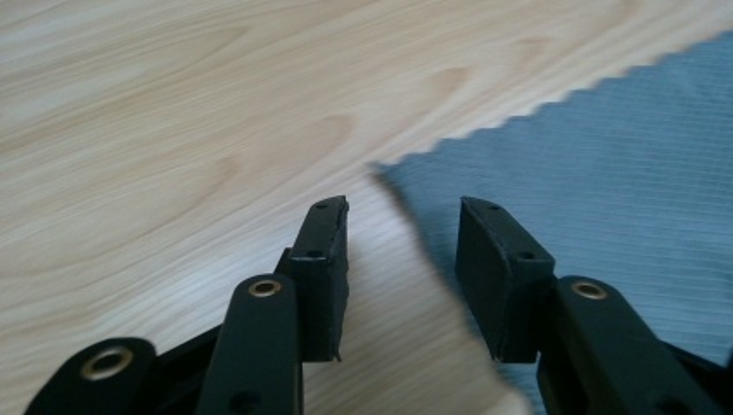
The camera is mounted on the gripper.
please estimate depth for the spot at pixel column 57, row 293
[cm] About 11.1 cm
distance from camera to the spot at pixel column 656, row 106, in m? About 0.135 m
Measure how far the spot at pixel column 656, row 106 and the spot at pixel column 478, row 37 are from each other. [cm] About 7.0 cm
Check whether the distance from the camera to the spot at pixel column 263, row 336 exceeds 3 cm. Yes
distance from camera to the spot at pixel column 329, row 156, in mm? About 129 mm
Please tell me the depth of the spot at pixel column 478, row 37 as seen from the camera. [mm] About 152 mm
